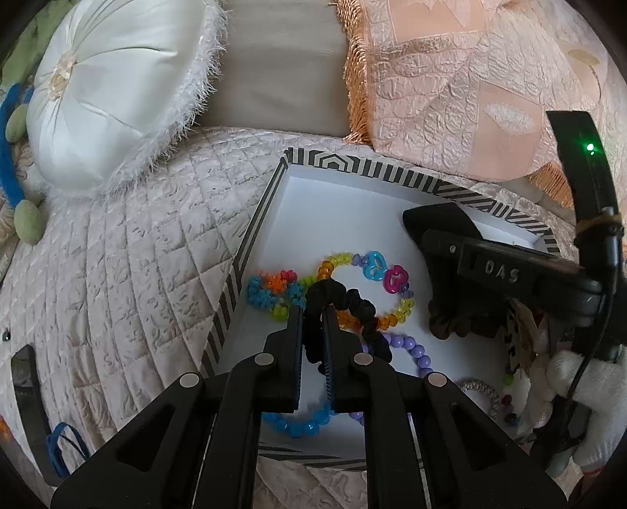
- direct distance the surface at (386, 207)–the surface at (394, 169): 4cm
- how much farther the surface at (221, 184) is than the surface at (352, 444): 12cm
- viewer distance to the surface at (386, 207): 22cm
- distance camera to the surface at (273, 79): 27cm
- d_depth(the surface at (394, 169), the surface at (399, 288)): 3cm
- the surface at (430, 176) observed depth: 20cm
